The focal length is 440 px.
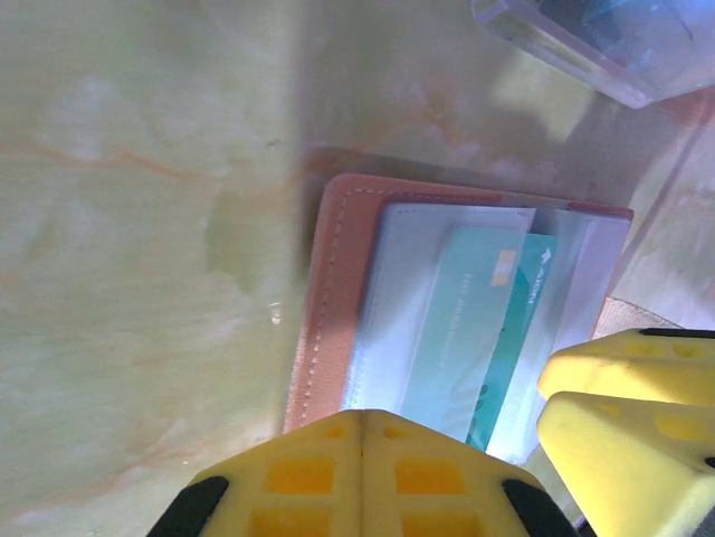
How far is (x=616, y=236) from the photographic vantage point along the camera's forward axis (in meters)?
0.169

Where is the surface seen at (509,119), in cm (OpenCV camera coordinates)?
(4.2, -4.1, 12.1)

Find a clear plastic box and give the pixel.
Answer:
[592,46]

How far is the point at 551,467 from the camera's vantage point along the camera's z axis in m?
0.250

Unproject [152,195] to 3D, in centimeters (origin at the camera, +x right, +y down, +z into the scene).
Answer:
(-3.3, -1.2, 7.0)

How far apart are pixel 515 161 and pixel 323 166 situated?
0.069 metres

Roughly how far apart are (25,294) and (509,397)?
0.142 m

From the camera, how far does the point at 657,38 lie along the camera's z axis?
0.124 m

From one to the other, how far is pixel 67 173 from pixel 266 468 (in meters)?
0.053

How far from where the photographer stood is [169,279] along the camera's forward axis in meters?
0.076

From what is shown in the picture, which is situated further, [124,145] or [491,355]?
[491,355]

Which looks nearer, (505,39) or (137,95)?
(137,95)

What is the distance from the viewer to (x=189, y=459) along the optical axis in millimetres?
91

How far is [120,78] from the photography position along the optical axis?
6.2 cm

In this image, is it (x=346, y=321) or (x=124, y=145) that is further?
(x=346, y=321)

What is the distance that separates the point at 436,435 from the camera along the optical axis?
0.078 m

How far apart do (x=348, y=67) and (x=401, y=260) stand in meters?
0.041

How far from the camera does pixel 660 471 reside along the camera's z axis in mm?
92
